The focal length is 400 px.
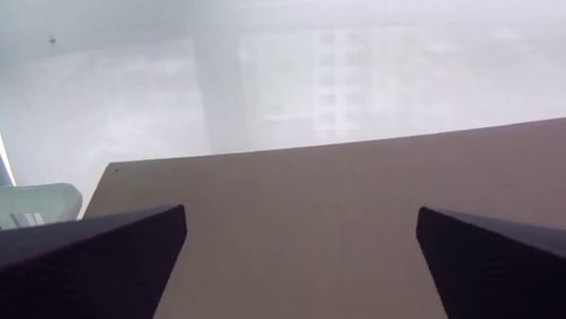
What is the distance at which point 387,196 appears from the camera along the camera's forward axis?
513 mm

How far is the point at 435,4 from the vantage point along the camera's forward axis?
2.054ft

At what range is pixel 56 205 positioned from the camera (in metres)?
0.516

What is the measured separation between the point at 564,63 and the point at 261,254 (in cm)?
75.0

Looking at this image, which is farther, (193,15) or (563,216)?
(193,15)

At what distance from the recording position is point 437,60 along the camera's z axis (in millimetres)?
681

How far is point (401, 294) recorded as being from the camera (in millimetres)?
377

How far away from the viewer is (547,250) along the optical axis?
5.5 cm

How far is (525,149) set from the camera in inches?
22.40

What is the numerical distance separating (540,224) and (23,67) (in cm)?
91.6

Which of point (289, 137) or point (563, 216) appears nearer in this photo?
point (563, 216)

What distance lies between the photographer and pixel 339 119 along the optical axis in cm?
73.9

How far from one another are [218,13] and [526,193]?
55.9 centimetres

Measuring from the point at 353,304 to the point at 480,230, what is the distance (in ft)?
1.072

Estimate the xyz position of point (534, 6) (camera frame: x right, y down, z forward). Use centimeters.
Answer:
(49.7, -29.1, 62.4)

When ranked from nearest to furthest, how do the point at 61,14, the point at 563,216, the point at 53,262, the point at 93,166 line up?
the point at 53,262, the point at 563,216, the point at 61,14, the point at 93,166

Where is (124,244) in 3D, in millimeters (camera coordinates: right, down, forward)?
(-34, 19, 79)

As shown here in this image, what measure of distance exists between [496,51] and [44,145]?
95.7 centimetres

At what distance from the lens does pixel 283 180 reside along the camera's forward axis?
0.559 metres

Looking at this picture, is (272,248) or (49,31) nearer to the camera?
(272,248)

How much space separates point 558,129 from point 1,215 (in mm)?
1002

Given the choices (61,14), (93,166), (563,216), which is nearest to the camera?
(563,216)

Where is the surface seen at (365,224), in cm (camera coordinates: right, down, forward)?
(10.0, 8.0, 47.3)
